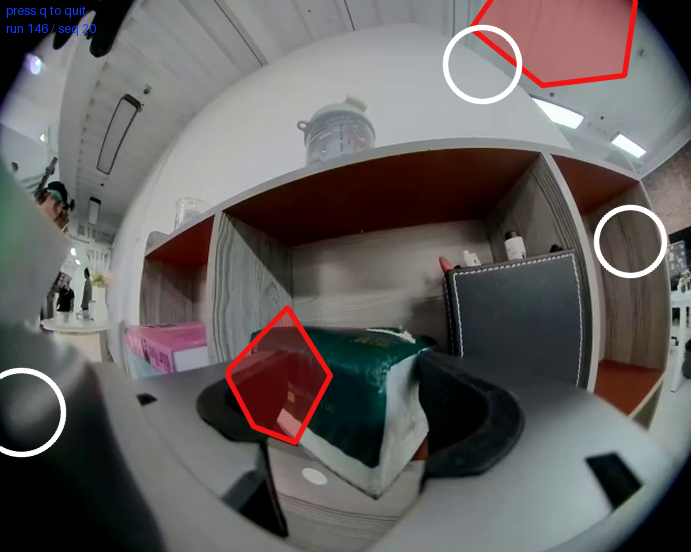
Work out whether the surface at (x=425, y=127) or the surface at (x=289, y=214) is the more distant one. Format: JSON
{"answer": "surface at (x=425, y=127)"}
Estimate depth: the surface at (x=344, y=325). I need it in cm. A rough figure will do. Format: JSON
{"answer_cm": 23}
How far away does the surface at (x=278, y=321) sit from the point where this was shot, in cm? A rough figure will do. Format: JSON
{"answer_cm": 22}
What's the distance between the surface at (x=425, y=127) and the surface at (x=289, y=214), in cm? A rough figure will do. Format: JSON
{"answer_cm": 30}
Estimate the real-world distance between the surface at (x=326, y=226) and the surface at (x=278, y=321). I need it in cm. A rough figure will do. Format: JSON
{"answer_cm": 14}
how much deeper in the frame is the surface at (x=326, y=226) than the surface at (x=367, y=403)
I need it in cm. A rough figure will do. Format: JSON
{"answer_cm": 13}
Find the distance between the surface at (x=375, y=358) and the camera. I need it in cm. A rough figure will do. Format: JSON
{"answer_cm": 9}
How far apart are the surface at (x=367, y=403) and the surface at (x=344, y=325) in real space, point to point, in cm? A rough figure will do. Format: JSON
{"answer_cm": 15}
